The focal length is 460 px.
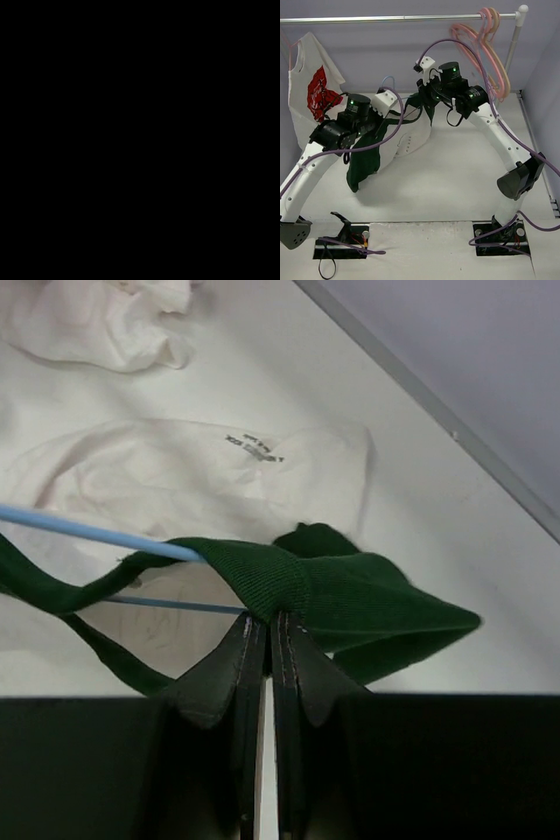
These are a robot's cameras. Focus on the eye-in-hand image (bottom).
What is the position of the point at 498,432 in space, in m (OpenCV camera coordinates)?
(0.248, -0.146, 0.525)

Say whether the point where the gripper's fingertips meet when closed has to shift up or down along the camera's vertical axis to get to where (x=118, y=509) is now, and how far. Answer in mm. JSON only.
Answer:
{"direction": "up", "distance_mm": 74}

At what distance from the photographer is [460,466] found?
0.523 m

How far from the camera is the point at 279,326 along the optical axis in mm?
550

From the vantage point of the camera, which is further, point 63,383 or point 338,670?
point 63,383

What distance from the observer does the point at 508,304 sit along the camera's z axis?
41.1 cm

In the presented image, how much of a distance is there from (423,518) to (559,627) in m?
0.180

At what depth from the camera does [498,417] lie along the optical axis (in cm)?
51.0

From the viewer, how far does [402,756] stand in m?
0.033

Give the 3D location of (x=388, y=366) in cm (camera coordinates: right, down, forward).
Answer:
(13.0, -23.3, 55.4)

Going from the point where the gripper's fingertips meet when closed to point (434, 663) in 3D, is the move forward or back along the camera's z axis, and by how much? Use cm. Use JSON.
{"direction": "forward", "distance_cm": 31.9}

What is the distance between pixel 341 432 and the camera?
1.686 feet

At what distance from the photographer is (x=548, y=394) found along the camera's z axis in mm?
441

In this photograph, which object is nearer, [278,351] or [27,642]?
[27,642]

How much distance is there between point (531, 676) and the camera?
0.471 meters

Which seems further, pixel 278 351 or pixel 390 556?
pixel 278 351

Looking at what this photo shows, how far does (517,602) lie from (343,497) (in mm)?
215

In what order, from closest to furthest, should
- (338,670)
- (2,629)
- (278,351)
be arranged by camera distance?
(338,670), (2,629), (278,351)

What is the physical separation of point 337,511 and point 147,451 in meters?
0.212

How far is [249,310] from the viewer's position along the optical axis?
0.553 metres

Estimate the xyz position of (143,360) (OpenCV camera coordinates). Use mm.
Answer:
(-153, -222, 505)

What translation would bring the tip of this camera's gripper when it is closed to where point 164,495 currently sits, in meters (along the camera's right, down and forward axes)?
(-0.116, -0.087, 0.323)

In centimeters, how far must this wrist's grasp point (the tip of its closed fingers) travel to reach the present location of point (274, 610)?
1.3

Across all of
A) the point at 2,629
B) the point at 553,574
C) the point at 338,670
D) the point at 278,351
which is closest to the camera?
the point at 338,670

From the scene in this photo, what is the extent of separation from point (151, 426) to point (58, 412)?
11.1 centimetres

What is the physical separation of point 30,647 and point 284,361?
0.417 m

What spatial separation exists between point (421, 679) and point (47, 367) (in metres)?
0.535
